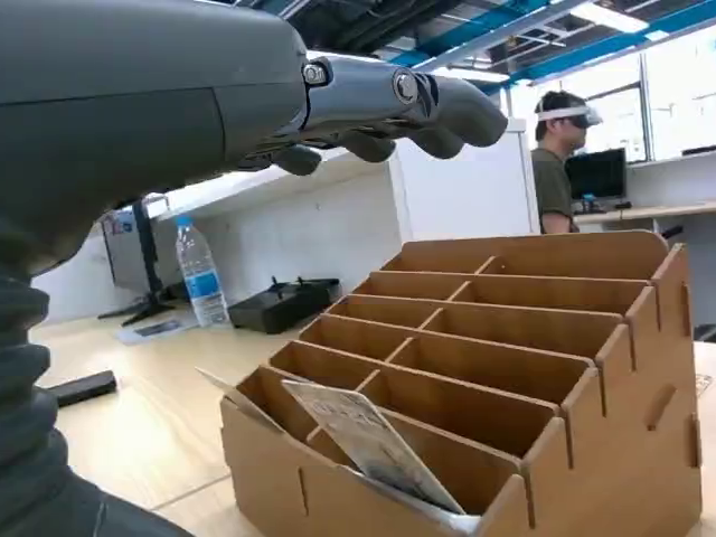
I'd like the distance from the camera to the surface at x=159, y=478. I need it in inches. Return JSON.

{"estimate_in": 13.9}

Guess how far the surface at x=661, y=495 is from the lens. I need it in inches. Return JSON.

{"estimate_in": 7.5}

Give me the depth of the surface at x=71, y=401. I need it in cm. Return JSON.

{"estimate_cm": 58.7}

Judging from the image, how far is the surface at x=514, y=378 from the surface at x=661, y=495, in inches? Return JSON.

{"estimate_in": 3.0}

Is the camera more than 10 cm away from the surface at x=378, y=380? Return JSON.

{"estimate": true}

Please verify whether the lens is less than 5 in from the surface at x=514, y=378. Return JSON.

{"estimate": false}

